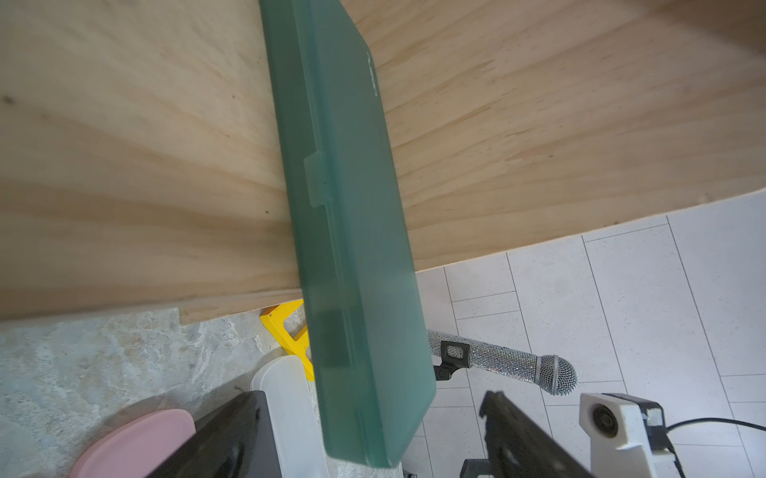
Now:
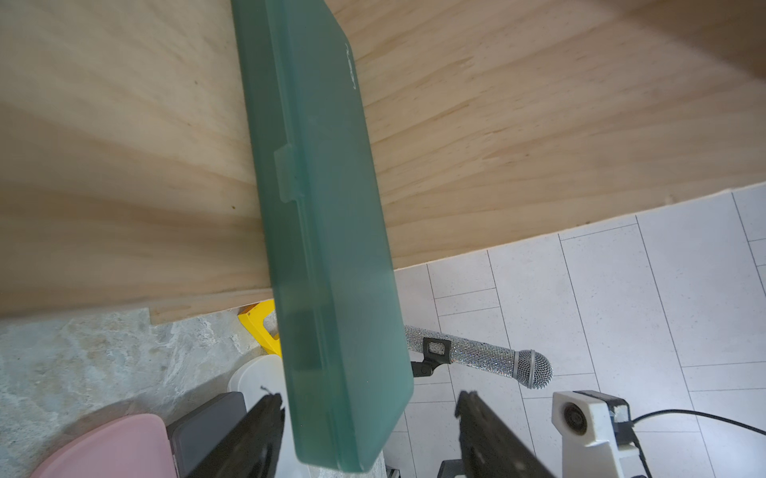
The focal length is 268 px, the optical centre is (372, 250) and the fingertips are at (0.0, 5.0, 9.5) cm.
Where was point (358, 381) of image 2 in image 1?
[384, 380]
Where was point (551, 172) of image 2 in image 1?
[577, 173]
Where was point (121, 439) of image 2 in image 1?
[154, 432]
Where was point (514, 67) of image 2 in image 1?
[537, 68]
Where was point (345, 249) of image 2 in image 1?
[370, 251]
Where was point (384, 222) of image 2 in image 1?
[406, 225]
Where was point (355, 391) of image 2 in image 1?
[381, 389]
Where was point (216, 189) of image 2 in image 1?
[252, 195]
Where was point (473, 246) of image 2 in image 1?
[495, 248]
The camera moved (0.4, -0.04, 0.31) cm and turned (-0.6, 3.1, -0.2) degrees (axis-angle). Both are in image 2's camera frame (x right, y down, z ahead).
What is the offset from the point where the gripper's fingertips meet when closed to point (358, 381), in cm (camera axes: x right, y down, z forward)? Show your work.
Match in image 1: (384, 380)
Lens distortion: small
With the camera's turn undone = (384, 380) rotated by (0.6, -3.1, 0.2) degrees = (369, 376)
Parallax in x = 369 − 358 = 11 px
Pixels from centre = 369 − 372 = -3 px
Depth = (focal length × move right − pixels from centre × move ahead) ÷ parallax = (268 × 0.4 − (-3) × 0.31) ÷ 11 = (107.2 − (-0.93)) ÷ 11 = 108.13 ÷ 11 = 9.8 cm
Right of the camera ≈ -0.5 cm
Down from the camera ≈ 4.5 cm
Offset = (right, down, depth) − fingertips = (-0.5, 4.5, 9.8) − (0.0, 5.0, 9.5) = (-0.5, -0.5, 0.3) cm
Is that point where the fingertips would close? maybe
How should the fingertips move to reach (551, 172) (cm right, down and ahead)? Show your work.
Match in image 1: (577, 173)
Lens distortion: small
With the camera's turn undone = (577, 173) rotated by (0.6, -3.1, 0.2) degrees = (556, 174)
Parallax in x = 556 − 551 = 5 px, too small to triangulate
Estimated depth ≈ 11.7 cm
Right of the camera ≈ 7.9 cm
Down from the camera ≈ -3.2 cm
Offset = (right, down, depth) − fingertips = (7.9, -3.2, 11.7) − (0.0, 5.0, 9.5) = (7.9, -8.2, 2.2) cm
Is that point where the fingertips would close? no
